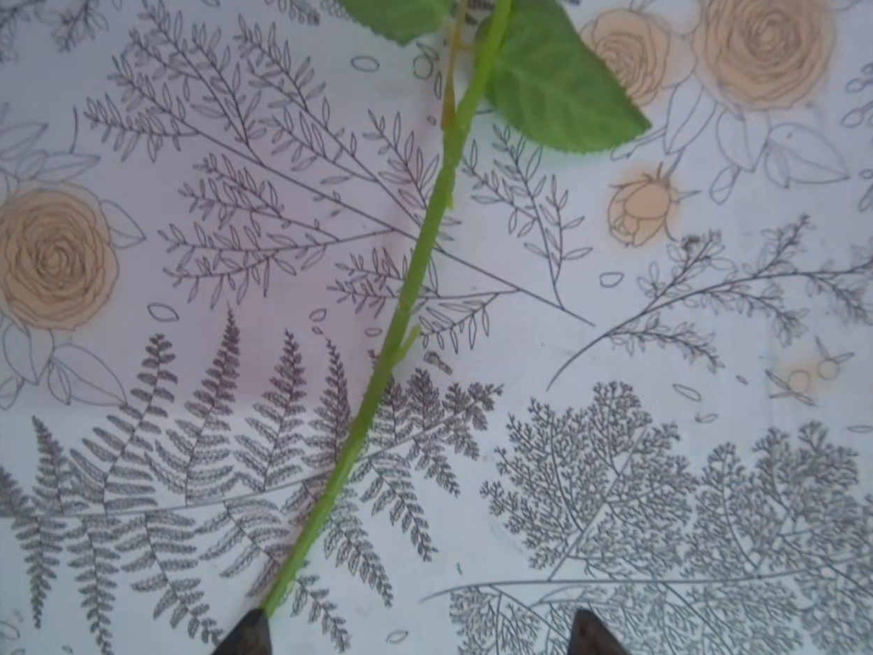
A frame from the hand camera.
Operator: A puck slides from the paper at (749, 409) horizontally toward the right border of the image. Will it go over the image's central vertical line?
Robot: no
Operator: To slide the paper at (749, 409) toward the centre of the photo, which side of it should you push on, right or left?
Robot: right
